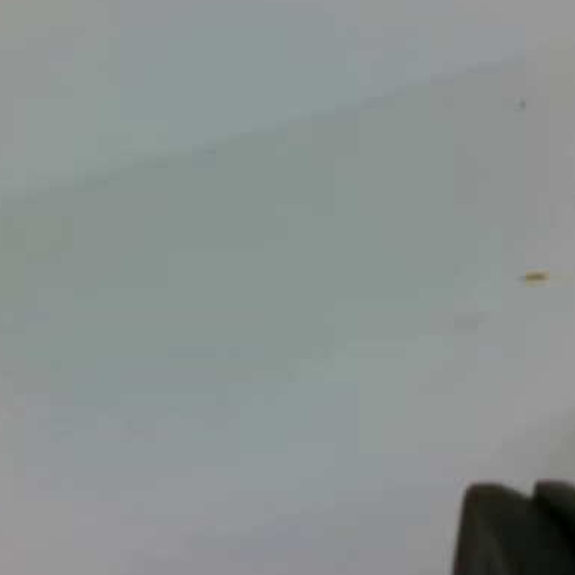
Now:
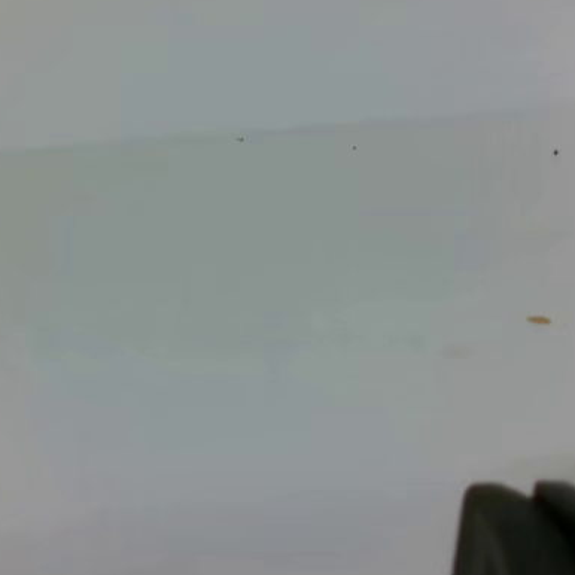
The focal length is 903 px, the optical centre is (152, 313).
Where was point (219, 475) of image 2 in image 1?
[249, 496]
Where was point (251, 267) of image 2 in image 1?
[245, 279]
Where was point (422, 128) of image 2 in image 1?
[390, 105]
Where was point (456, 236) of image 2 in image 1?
[441, 207]
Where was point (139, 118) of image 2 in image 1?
[112, 152]
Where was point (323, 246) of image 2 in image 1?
[313, 243]
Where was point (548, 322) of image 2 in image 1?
[544, 277]
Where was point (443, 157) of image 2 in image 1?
[415, 130]
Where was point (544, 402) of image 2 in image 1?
[555, 360]
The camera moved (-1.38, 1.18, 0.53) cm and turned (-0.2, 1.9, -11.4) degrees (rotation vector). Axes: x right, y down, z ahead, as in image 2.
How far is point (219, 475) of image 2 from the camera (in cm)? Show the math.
In image 1: (249, 496)
Lens distortion: small
Without the rotation = (249, 496) rotated by (0.2, -1.9, 11.4) degrees = (181, 505)
Disparity in x = 181 - 219 = -38 px
Pixels from centre = 181 - 152 = 29 px
Depth = (focal length * move right - pixels from centre * move ahead) / disparity = (903 * (-1.38) - 29 * 0.53) / (-38) = (-1246.14 - 15.37) / (-38) = -1261.51 / (-38) = 33.2 cm
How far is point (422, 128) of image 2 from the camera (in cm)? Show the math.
In image 1: (390, 105)
Lens distortion: small
Without the rotation = (390, 105) rotated by (0.2, -1.9, 11.4) degrees = (395, 151)
Disparity in x = 395 - 422 = -27 px
Pixels from centre = 395 - 152 = 243 px
Depth = (focal length * move right - pixels from centre * move ahead) / disparity = (903 * (-1.38) - 243 * 0.53) / (-27) = (-1246.14 - 128.79) / (-27) = -1374.93 / (-27) = 50.9 cm
